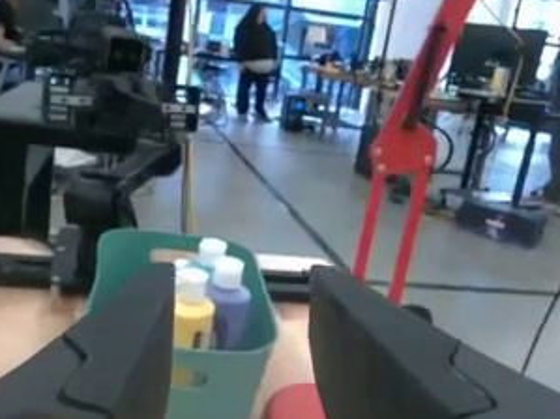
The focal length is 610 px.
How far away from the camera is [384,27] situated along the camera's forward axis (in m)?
6.103

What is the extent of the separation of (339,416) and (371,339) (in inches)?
0.76

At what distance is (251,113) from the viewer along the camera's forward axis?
6253 mm

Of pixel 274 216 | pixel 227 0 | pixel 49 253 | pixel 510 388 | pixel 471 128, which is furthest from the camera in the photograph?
pixel 227 0

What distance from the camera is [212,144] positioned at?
5718 millimetres

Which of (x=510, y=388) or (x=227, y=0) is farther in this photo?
(x=227, y=0)

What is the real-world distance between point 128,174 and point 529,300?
9.973 ft

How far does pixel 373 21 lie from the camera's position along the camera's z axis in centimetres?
607.1

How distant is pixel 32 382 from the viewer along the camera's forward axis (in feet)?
0.199

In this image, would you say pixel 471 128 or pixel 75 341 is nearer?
pixel 75 341

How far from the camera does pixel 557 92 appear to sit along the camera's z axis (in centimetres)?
472.6

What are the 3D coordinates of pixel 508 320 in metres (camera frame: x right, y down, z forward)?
(1.068, 0.526, 3.079)

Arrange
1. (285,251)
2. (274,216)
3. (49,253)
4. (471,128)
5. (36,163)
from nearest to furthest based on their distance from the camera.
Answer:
(49,253) → (36,163) → (285,251) → (274,216) → (471,128)

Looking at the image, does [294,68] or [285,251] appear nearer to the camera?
[285,251]

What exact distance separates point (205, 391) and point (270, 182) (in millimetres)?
4394

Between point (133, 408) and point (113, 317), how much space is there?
0.049 ft

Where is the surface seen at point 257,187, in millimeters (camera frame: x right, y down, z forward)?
(-187, -166, 4630)

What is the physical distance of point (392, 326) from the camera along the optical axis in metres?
0.083

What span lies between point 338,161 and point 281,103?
3.073ft

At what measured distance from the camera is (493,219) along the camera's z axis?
4.393m

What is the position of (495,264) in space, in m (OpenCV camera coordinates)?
(1.254, 0.322, 3.818)

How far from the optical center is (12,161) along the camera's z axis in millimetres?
1197
